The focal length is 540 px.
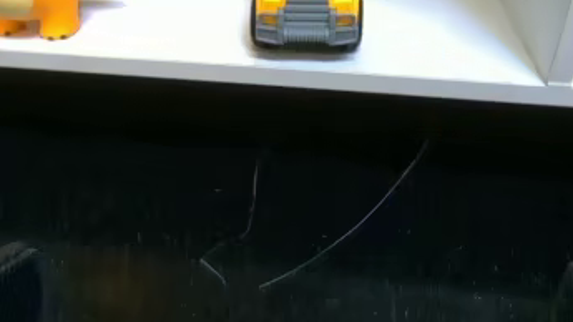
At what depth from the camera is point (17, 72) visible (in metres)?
0.474

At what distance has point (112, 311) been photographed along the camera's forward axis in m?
0.277

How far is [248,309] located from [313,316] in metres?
0.033

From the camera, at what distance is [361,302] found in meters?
0.283

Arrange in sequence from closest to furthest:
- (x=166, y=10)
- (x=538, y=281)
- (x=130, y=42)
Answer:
(x=538, y=281) < (x=130, y=42) < (x=166, y=10)

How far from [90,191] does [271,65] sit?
15.1 cm

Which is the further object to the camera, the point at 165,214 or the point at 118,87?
the point at 118,87

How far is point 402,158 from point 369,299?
12.4 cm

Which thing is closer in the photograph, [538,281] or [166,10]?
[538,281]

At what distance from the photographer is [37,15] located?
0.311 m

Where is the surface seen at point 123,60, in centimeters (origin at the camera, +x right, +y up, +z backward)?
(-9.4, 5.8, -30.6)

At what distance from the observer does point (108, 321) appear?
27.3 centimetres

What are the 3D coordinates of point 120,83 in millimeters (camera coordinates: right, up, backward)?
(-143, 67, -456)

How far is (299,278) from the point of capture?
29.5cm

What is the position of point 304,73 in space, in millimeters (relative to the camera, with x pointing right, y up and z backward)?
(10, 48, -294)

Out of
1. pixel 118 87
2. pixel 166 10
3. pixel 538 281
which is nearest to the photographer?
pixel 538 281

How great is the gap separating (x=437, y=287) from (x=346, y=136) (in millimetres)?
142

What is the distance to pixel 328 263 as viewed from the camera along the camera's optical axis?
0.303 metres

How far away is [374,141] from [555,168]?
0.400 feet

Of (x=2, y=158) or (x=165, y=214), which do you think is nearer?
(x=165, y=214)

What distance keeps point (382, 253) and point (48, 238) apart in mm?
195

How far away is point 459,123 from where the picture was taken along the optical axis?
41.0cm

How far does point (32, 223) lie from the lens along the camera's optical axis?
1.076 ft
